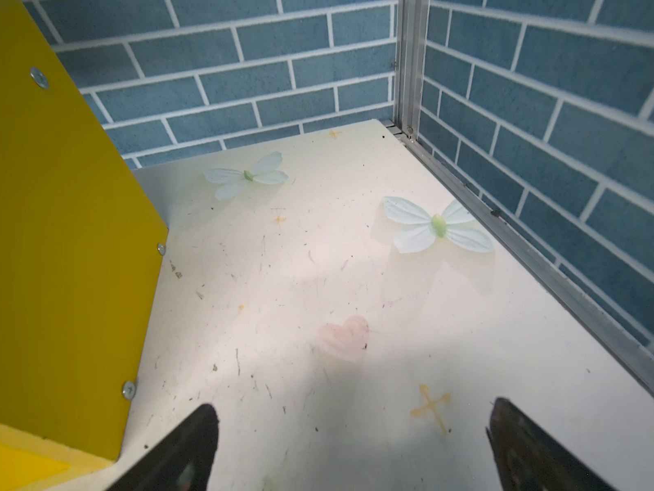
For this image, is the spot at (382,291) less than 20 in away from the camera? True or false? True.
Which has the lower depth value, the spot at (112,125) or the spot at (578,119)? spot at (578,119)
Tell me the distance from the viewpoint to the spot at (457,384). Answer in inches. 6.3
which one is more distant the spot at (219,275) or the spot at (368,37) spot at (368,37)
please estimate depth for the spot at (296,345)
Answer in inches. 7.5
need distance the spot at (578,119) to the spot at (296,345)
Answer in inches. 10.9
